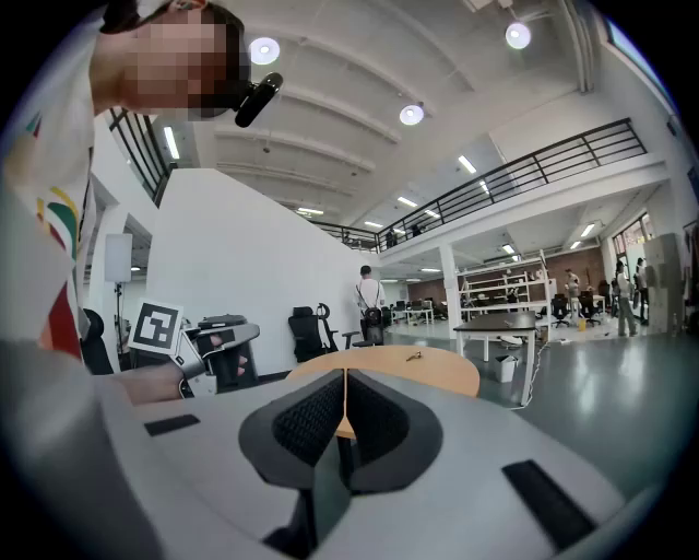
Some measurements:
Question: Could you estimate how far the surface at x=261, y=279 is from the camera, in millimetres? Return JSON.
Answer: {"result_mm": 2407}

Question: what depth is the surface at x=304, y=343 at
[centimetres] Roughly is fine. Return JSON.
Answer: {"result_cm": 242}

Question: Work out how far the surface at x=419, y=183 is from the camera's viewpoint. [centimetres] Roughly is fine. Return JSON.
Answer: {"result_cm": 559}

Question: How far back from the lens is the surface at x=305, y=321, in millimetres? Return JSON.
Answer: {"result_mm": 2607}

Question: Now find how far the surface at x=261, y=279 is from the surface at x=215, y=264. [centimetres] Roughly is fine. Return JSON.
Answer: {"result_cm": 73}

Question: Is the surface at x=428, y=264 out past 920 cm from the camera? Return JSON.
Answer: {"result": false}

